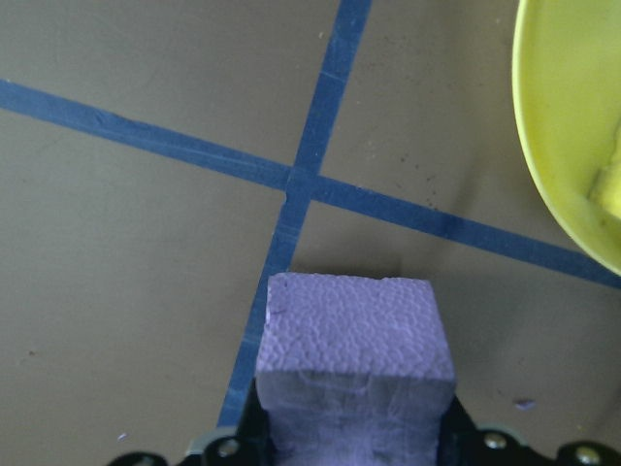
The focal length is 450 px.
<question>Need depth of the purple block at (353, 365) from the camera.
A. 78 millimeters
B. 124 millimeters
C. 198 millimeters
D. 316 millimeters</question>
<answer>B</answer>
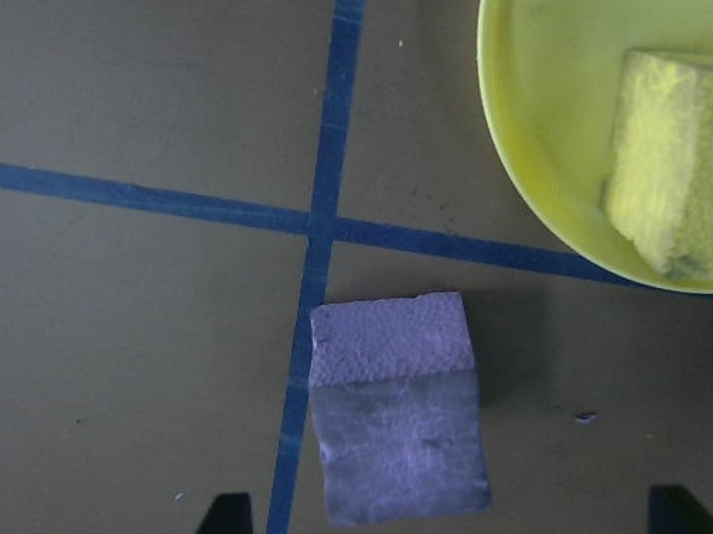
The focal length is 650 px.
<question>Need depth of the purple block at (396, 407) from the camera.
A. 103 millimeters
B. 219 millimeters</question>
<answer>B</answer>
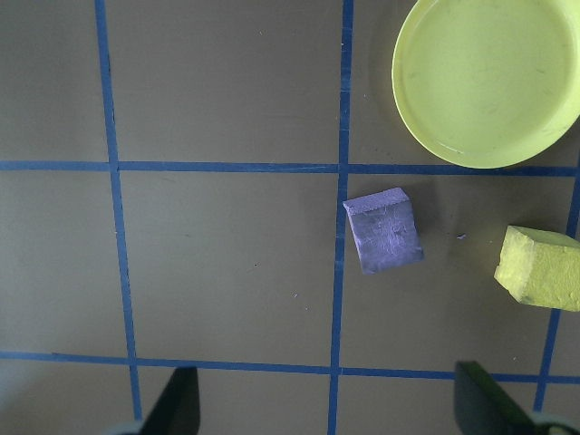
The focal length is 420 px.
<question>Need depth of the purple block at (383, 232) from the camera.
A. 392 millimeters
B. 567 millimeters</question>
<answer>A</answer>
